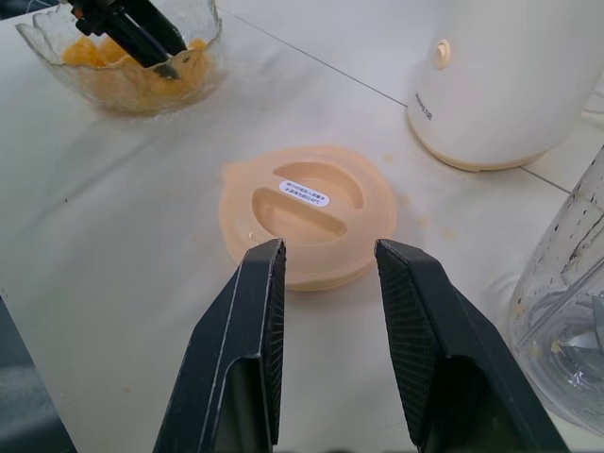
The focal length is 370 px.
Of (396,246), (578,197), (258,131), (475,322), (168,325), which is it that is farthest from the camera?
(258,131)

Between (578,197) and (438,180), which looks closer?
(578,197)

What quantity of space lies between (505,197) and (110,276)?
31.4cm

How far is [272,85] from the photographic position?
41.4cm

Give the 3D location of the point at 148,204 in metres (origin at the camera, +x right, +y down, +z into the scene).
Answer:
(-0.124, -0.020, 0.306)

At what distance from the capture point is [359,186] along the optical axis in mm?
295

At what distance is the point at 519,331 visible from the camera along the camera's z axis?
203 millimetres

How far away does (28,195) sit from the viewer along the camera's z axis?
0.317 m

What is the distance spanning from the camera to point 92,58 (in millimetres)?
387

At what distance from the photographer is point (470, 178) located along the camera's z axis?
32.0 cm

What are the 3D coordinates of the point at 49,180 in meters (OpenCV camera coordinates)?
(-0.222, -0.043, 0.327)

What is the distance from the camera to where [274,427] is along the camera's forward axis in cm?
6.8

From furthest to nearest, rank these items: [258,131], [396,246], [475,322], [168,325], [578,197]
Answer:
[258,131], [168,325], [578,197], [396,246], [475,322]

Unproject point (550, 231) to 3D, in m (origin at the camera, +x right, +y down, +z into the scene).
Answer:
(0.116, 0.002, 0.169)

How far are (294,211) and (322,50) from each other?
27.8cm

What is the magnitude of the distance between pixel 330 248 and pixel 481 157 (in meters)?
0.166

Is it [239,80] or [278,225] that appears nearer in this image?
[278,225]

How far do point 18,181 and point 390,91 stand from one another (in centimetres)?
37.5

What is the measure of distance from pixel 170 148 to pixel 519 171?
12.52 inches

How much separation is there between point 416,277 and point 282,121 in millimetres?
324

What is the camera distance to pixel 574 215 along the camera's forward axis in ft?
0.484

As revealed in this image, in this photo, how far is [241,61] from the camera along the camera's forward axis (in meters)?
0.446
